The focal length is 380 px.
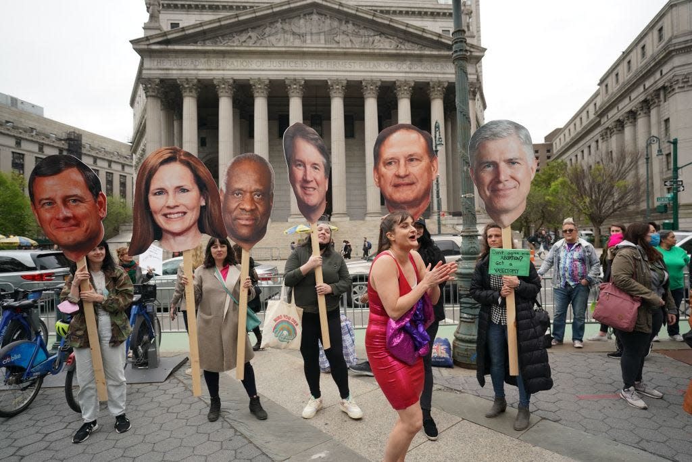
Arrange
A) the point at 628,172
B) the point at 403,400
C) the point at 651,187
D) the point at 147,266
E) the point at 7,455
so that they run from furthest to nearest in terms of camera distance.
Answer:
the point at 651,187 > the point at 628,172 > the point at 147,266 > the point at 7,455 > the point at 403,400

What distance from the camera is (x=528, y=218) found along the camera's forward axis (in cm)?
5081

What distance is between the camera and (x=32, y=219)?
189 ft

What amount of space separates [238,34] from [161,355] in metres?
32.5

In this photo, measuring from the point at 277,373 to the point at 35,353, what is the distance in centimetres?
315

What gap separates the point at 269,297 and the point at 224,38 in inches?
1184

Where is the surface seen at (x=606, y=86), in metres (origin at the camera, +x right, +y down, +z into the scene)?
(44.23, -24.44, 65.00)

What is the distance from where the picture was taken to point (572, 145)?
78.7 meters

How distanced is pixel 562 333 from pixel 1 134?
9014cm

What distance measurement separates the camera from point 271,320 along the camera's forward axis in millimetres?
4793

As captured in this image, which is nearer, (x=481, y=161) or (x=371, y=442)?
(x=371, y=442)

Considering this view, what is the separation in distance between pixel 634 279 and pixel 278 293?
25.8 ft

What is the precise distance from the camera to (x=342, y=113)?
1293 inches

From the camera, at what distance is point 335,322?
4.46m

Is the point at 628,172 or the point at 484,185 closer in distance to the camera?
the point at 484,185

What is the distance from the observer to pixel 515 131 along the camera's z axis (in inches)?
173

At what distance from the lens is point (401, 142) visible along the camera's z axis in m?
5.11

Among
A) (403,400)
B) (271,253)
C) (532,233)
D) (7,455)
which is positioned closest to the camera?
(403,400)

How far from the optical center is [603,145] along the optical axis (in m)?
62.5

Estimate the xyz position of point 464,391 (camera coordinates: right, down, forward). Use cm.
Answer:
(154, 208, 496)

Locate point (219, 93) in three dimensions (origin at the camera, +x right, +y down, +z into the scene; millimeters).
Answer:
(-10611, -11545, 32062)

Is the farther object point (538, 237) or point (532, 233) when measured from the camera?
point (532, 233)

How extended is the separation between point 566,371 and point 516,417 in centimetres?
213
